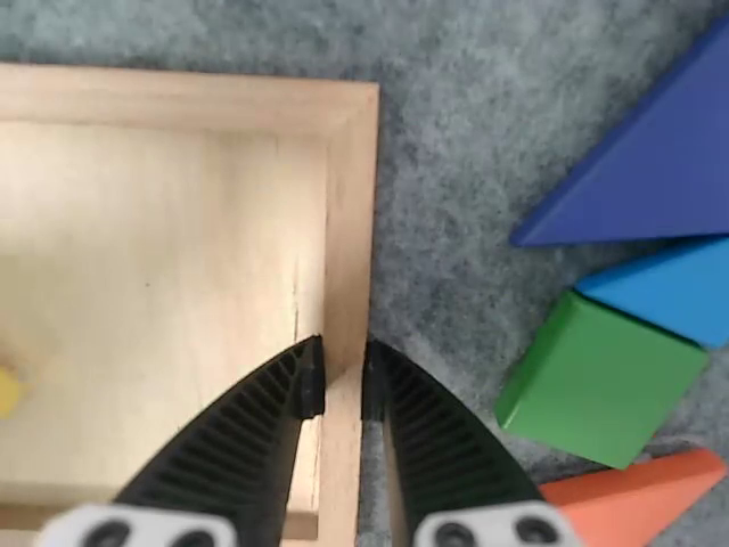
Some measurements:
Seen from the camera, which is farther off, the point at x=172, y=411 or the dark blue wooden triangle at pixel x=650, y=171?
That would be the point at x=172, y=411.
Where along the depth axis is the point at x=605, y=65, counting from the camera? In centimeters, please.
The point at x=605, y=65 sits about 10.5 cm away.
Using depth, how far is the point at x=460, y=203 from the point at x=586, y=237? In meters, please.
~0.027 m
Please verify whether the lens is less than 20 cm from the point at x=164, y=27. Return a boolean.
true
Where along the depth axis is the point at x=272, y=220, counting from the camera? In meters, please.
The camera is 0.114 m from the point at x=272, y=220.
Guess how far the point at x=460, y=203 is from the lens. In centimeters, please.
About 11.3 cm.
